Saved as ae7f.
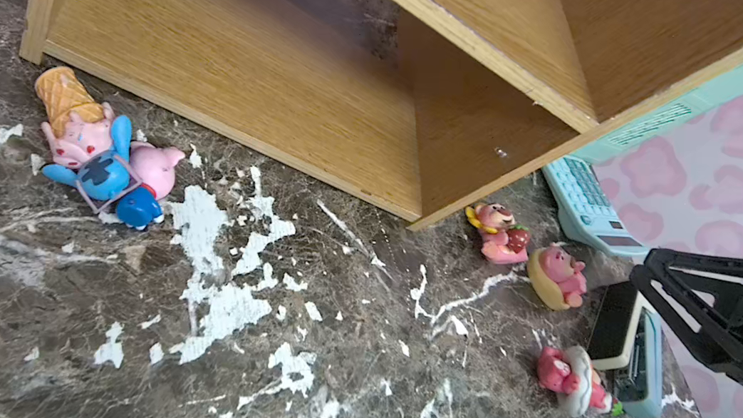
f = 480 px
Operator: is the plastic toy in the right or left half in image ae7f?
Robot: right
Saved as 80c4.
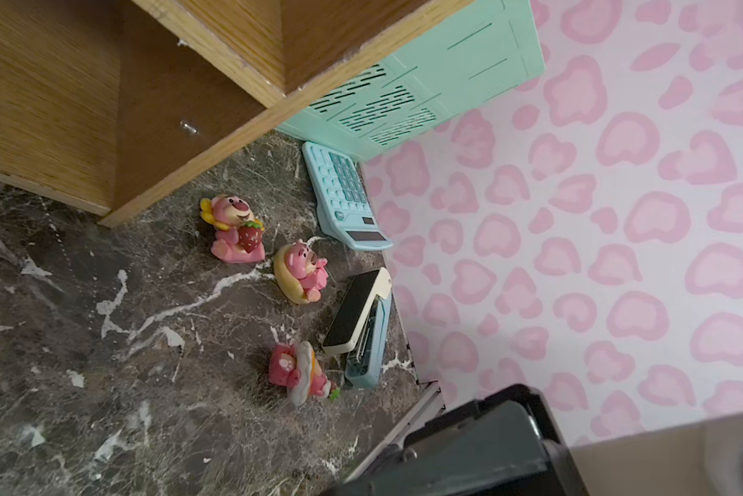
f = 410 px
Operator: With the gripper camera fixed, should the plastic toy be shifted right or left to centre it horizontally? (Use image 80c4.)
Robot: right
